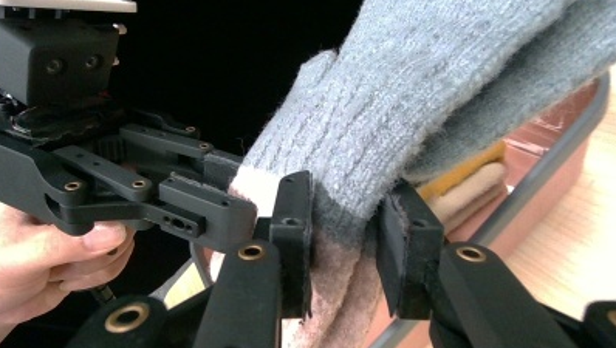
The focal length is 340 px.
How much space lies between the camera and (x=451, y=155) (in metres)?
0.095

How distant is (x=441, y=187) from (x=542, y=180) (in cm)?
8.0

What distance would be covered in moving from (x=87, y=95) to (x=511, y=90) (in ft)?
0.591

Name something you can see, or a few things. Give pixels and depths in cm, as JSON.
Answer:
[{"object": "bin", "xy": [553, 153], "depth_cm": 16.2}, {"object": "glove", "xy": [414, 110], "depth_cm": 8.8}]

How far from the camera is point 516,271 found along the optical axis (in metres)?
0.223

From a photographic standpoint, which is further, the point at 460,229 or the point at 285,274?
the point at 460,229

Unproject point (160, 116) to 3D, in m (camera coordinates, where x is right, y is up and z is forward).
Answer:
(-0.082, 0.032, 0.185)

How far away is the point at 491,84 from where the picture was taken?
0.094 metres

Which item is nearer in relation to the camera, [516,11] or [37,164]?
[516,11]

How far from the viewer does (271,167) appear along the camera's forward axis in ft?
0.413

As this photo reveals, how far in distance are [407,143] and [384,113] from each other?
0.035 feet

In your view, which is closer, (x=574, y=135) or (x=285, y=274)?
(x=285, y=274)

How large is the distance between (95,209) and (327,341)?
0.098 m

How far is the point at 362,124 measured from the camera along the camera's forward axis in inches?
3.75

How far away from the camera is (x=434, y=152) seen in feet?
0.317

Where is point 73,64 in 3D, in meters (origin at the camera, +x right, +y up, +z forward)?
(-0.103, 0.048, 0.147)

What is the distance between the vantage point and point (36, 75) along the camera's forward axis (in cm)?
13.6

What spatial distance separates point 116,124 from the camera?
17.1 centimetres
